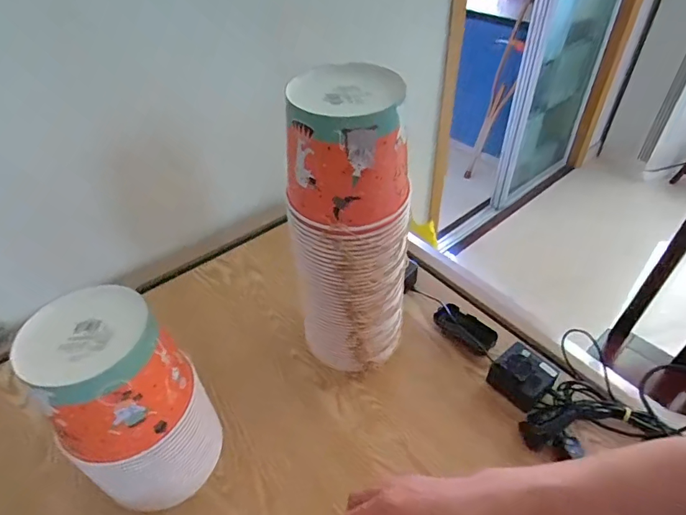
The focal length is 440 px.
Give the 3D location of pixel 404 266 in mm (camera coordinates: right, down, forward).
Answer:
(86, 13, 621)

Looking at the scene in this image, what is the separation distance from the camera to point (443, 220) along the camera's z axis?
8.383 feet

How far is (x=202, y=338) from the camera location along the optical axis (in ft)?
2.590

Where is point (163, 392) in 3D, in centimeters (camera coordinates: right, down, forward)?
(-19.7, 14.9, 48.5)

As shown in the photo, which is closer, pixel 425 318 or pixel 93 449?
pixel 93 449

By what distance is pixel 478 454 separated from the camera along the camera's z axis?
2.002 ft

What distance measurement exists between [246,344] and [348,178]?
16.65 inches

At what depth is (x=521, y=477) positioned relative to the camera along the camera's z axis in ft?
1.239

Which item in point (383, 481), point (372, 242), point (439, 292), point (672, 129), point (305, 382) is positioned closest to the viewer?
point (372, 242)

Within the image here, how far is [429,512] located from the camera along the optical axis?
37.2 centimetres

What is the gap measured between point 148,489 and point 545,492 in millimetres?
475

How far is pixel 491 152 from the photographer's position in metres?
2.444

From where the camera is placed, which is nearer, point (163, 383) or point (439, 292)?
point (163, 383)

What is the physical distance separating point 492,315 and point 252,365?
428mm

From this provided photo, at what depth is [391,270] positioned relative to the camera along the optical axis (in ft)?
1.936

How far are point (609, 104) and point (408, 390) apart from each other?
7.440 feet

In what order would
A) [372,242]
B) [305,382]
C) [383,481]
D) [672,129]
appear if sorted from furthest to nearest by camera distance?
[672,129] → [305,382] → [383,481] → [372,242]

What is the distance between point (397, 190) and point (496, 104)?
2037mm

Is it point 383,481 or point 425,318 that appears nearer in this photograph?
point 383,481

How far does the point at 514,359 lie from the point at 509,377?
28mm

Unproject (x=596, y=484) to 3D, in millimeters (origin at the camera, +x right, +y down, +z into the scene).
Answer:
(208, 186, 363)

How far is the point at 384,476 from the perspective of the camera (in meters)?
0.606

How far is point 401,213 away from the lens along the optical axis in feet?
1.768
